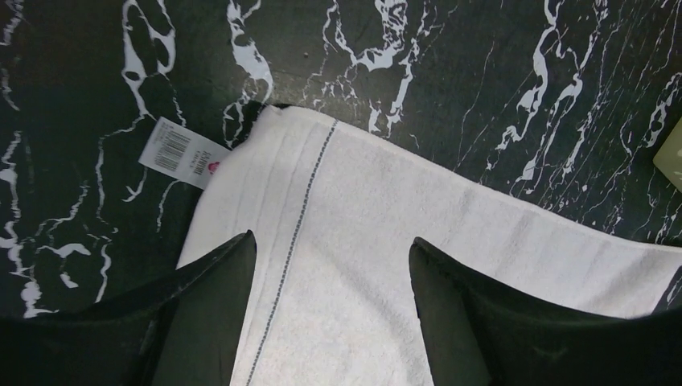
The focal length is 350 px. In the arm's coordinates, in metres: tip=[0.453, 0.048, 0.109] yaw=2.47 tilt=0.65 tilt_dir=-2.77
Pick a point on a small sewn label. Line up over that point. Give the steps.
Small sewn label: pixel (181, 154)
Spot straight below the gripper: (284, 184)
Offset right in the picture ~ -0.061 m
Offset up in the picture ~ 0.025 m
Picture right, in the arm's axes = (cos(yaw), sin(yaw)) = (cos(2.47), sin(2.47)) = (-0.783, 0.622)
Picture up, in the arm's axes = (-sin(yaw), cos(yaw)) = (-0.622, -0.783)
Move = offset right * picture right + offset up * picture up = -0.061 * (-0.783, 0.622) + 0.025 * (-0.622, -0.783) = (0.032, -0.058) m
New position = tip + move = (0.453, 0.048) + (0.032, -0.058) = (0.485, -0.010) m
Distance to move = sqrt(0.032**2 + (-0.058)**2) = 0.066 m
Already lined up (within 0.02 m)? 0.066 >= 0.02, so no
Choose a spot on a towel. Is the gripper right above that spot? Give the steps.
Towel: pixel (334, 196)
Spot straight below the gripper: (284, 184)
Offset right in the picture ~ 0.035 m
Offset up in the picture ~ -0.012 m
Picture right, in the arm's axes = (cos(yaw), sin(yaw)) = (cos(2.47), sin(2.47)) = (-0.783, 0.622)
Picture up, in the arm's axes = (-sin(yaw), cos(yaw)) = (-0.622, -0.783)
Move = offset right * picture right + offset up * picture up = 0.035 * (-0.783, 0.622) + (-0.012) * (-0.622, -0.783) = (-0.020, 0.031) m
New position = tip + move = (0.453, 0.048) + (-0.020, 0.031) = (0.433, 0.079) m
Distance to move = sqrt((-0.020)**2 + 0.031**2) = 0.037 m
Lined up (within 0.02 m)? 0.037 >= 0.02, so no
